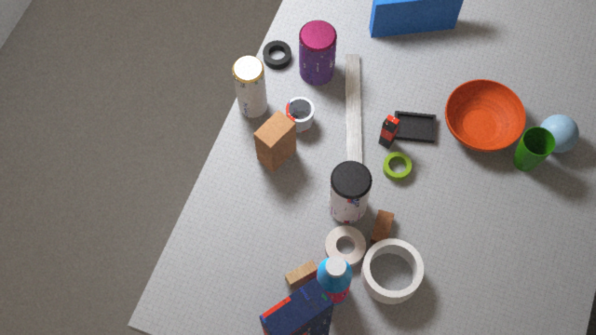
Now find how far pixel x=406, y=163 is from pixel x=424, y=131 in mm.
79mm.
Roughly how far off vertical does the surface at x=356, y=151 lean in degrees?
90 degrees.
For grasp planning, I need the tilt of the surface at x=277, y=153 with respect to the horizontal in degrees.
90 degrees.
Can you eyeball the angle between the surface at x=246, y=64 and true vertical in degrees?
90 degrees.
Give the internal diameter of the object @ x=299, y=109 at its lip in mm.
41mm.
